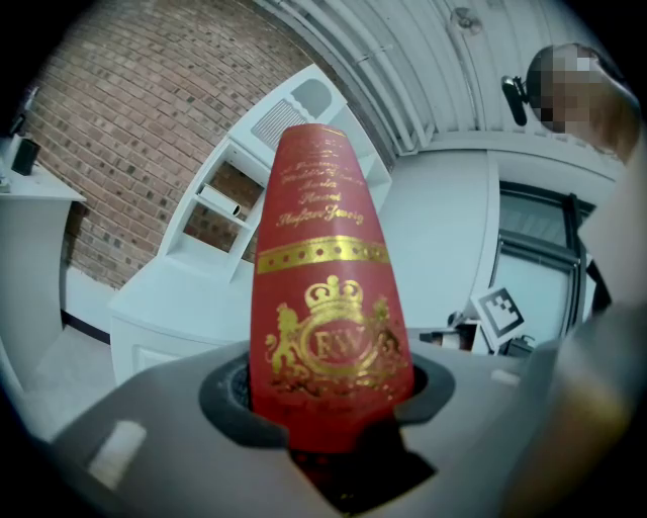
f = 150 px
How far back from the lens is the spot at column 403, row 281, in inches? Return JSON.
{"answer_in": 41.5}
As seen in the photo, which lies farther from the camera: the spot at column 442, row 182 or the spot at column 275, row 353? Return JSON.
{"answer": "spot at column 442, row 182"}
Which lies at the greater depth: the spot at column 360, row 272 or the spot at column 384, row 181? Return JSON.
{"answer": "spot at column 384, row 181"}
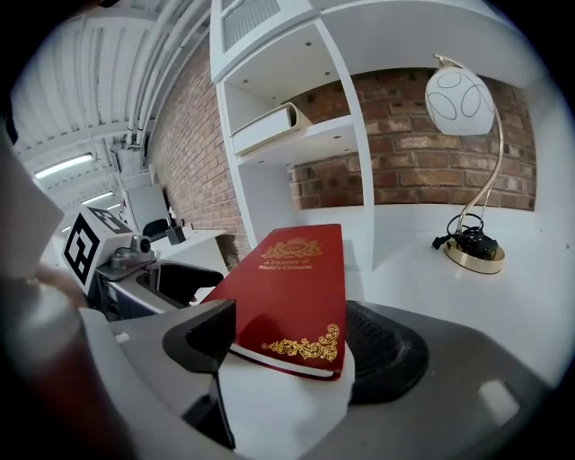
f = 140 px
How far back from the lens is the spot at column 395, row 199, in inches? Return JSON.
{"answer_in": 15.1}
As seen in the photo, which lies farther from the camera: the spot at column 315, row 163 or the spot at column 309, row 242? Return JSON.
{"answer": "spot at column 315, row 163"}
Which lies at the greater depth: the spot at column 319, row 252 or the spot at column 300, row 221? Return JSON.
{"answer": "spot at column 300, row 221"}
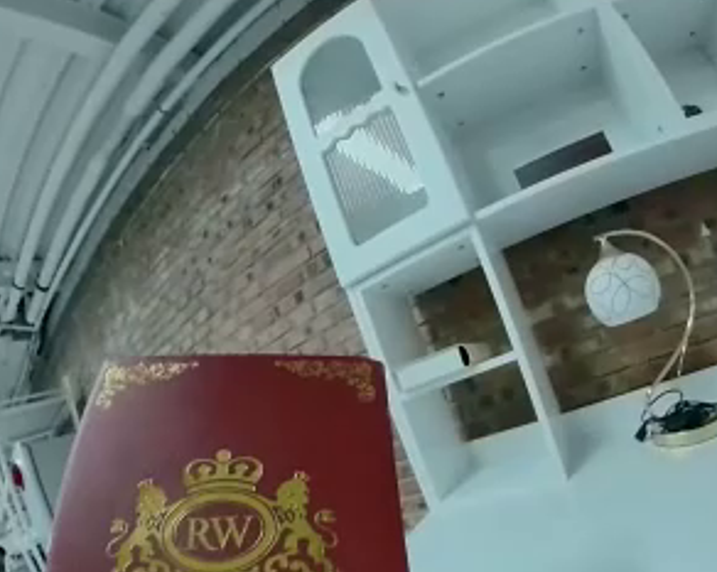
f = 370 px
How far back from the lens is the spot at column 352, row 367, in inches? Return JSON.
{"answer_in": 7.9}
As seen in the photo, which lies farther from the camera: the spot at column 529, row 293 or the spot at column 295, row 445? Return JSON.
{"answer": "spot at column 529, row 293"}
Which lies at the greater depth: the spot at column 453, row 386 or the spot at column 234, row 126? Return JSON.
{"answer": "spot at column 234, row 126"}
